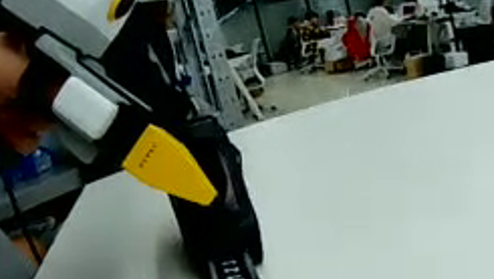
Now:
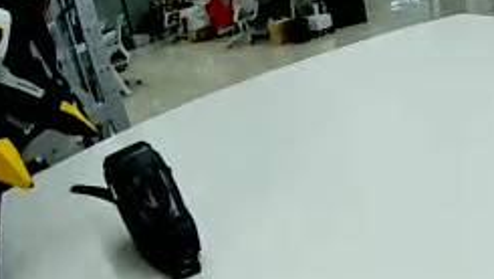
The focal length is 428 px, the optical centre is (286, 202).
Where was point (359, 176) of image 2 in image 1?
[490, 186]
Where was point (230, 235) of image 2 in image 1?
[312, 243]
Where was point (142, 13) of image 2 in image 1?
[279, 41]
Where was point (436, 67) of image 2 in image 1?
out of view
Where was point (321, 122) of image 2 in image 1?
[448, 129]
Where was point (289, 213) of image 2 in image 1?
[393, 222]
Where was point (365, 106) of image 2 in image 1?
out of view
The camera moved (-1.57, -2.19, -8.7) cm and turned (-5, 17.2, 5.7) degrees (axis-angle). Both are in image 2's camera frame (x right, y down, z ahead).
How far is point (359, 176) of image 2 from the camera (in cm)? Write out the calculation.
In image 1: (490, 186)
Lens distortion: too large to triangulate
Depth by eye ≈ 37.8 cm
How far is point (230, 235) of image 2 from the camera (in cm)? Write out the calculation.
In image 1: (312, 243)
Lens distortion: small
With the camera's turn undone = (312, 243) rotated by (5, -17.2, -5.7) degrees = (184, 210)
Parallax in x = 184 − 230 = -46 px
Pixels from centre = 184 − 286 = -102 px
Depth = (focal length × move right − pixels from centre × move ahead) ÷ parallax = (428 × (-1.57) − (-102) × (-8.7)) ÷ (-46) = (-671.96 − 887.4) ÷ (-46) = -1559.36 ÷ (-46) = 33.9 cm
